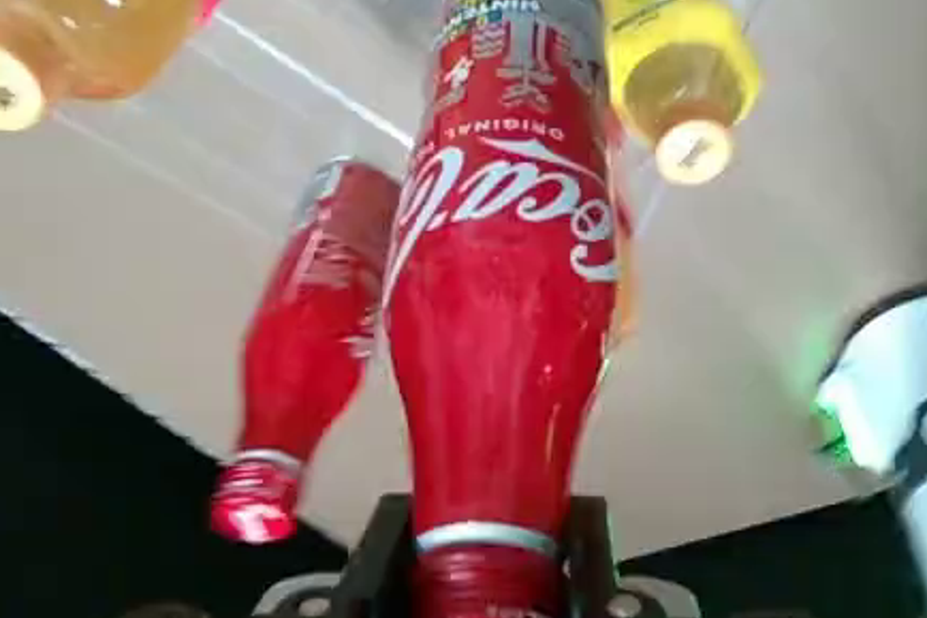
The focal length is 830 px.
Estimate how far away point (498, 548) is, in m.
0.13
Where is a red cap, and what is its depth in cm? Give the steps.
Location: (253, 507)
Edges: (255, 454), (255, 542)
Apparent size = 542 − 454 = 88 px
Actual size ≈ 3.0 cm
Distance = focal length × actual size / apparent size = 830 × 3.0 / 88 = 28.3 cm
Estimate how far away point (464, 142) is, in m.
0.18
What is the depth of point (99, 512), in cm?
73.6
